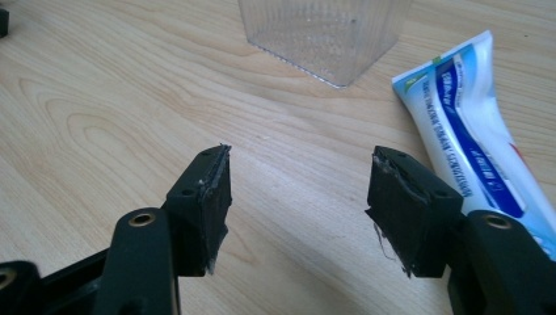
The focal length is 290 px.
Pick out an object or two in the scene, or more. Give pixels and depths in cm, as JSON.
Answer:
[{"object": "toothpaste tube", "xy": [470, 124], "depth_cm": 14.5}]

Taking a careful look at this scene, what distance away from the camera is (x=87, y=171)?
0.176 meters

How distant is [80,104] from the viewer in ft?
0.693

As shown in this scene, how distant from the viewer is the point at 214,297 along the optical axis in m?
0.131

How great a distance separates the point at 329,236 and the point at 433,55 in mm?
163

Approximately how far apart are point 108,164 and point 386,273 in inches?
6.71

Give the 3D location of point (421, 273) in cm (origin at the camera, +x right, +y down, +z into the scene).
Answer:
(3.7, 3.0, 7.3)

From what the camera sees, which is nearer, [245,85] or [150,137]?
[150,137]

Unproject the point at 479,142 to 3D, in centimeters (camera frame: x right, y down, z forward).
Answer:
(9.6, -0.7, 13.5)

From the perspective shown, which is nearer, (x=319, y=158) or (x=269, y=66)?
(x=319, y=158)

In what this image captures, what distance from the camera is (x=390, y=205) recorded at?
8.3 cm

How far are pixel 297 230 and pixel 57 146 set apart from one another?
0.558 ft

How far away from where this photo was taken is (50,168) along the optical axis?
7.07 inches

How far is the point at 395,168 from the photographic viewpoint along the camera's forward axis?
3.27 inches

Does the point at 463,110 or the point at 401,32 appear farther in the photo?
the point at 401,32

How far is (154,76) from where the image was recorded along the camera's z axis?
22.2 cm

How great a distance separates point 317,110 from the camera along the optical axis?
0.190 m

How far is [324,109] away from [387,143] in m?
0.046
